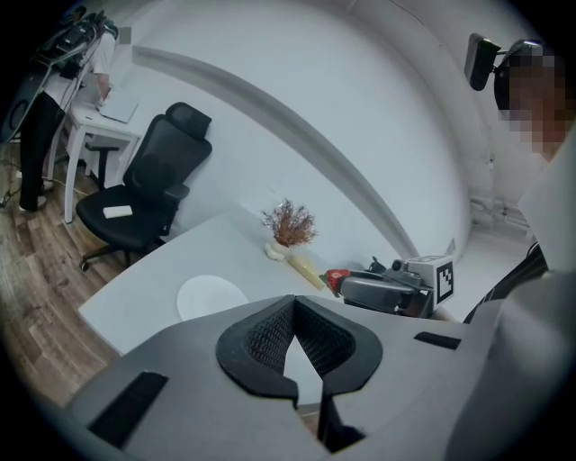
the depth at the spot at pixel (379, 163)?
85.7 centimetres

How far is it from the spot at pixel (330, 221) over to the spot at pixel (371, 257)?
65.4 centimetres

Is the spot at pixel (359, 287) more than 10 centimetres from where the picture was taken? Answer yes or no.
yes

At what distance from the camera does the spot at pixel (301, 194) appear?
100.7 centimetres

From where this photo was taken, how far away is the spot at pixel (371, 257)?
128.5 centimetres

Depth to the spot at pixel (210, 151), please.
80.4 centimetres

